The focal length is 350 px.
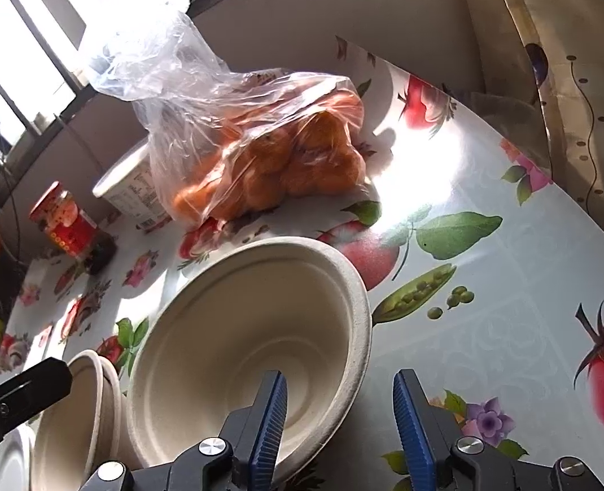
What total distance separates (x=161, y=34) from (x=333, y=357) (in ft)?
0.71

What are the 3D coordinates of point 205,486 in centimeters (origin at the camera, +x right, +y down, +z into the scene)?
(-2.3, 5.1, 6.1)

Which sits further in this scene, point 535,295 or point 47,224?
point 47,224

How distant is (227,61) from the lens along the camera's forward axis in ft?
1.55

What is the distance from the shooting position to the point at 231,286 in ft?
0.63

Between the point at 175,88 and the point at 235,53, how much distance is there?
33.0 cm

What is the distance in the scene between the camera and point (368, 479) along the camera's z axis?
0.12 metres

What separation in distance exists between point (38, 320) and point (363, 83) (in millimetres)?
637

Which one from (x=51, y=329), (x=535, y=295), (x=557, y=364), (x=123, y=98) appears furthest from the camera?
(x=51, y=329)

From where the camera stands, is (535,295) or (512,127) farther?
(512,127)

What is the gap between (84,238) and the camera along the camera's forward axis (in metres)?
0.41

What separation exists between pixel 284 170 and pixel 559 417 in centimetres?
24.7

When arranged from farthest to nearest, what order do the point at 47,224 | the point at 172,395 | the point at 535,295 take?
the point at 47,224 → the point at 172,395 → the point at 535,295

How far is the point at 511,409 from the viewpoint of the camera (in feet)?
0.37

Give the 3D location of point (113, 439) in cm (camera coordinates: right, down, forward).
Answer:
(-10.5, 9.9, 14.5)

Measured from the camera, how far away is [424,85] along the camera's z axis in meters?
0.26

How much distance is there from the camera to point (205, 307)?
0.19m

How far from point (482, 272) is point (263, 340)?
128mm

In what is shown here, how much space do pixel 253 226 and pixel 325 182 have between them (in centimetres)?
7.7

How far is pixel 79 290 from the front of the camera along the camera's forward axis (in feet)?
1.45

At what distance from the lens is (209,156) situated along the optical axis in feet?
1.05

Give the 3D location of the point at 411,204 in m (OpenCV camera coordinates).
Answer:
(0.073, -0.029, 0.226)

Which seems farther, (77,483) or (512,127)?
(512,127)
